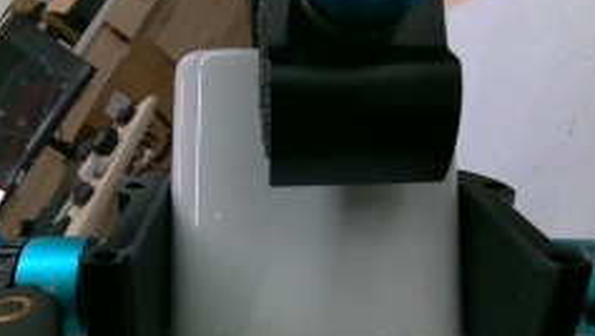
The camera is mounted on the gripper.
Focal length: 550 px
How much distance separates the camera from the white USB charger seen at (312,226)?
Answer:
approximately 8.9 centimetres
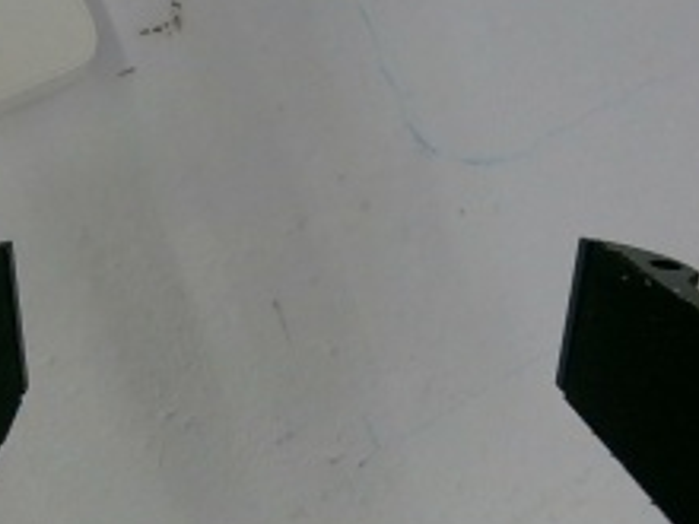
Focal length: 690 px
How much distance separates the camera from point (20,103)?
Answer:
approximately 17.6 centimetres
